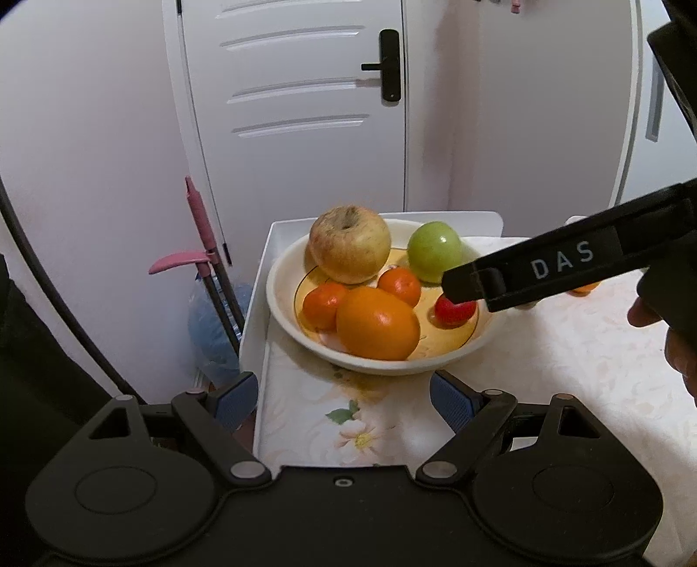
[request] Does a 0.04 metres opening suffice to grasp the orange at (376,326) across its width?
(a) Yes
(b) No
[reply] b
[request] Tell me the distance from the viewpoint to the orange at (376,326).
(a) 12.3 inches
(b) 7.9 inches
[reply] b
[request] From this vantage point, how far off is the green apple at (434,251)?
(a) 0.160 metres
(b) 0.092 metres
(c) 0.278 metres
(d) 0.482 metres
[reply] c
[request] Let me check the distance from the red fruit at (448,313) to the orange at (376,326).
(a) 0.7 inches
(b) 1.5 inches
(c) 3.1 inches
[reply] c
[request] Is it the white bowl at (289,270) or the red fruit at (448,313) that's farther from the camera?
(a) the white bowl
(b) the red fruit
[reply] a
